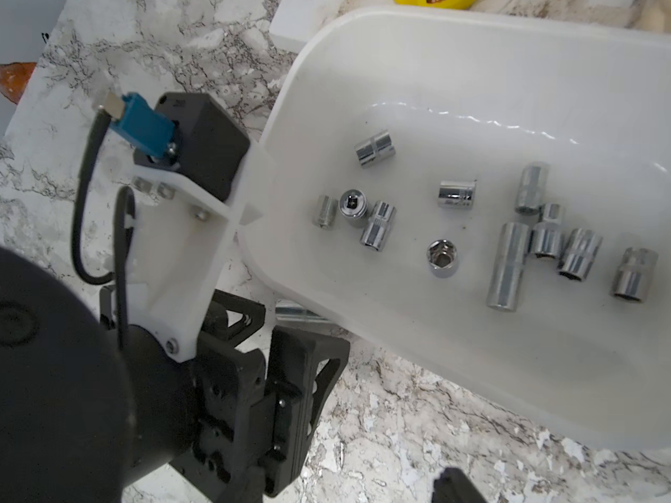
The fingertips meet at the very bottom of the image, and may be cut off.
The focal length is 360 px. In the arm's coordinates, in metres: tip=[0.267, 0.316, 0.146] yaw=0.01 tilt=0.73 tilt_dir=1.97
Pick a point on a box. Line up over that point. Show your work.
Box: pixel (542, 25)
Spot straight below the gripper: (411, 421)
Error right in the picture ≈ 0.077 m
Error up in the picture ≈ 0.180 m
Picture right, in the arm's axes = (cos(yaw), sin(yaw)) = (cos(0.01), sin(0.01)) = (1.000, 0.010)
Picture up, in the arm's axes = (-sin(yaw), cos(yaw)) = (-0.010, 1.000)
Move = error right × picture right + error up × picture up = 0.077 × (1.000, 0.010) + 0.180 × (-0.010, 1.000) = (0.075, 0.181) m
Target = tip + move = (0.267, 0.316) + (0.075, 0.181) = (0.342, 0.497) m
Distance to move = √(0.075² + 0.181²) = 0.196 m
Lined up to begin with (within 0.02 m)? 0.196 ≥ 0.02, so no
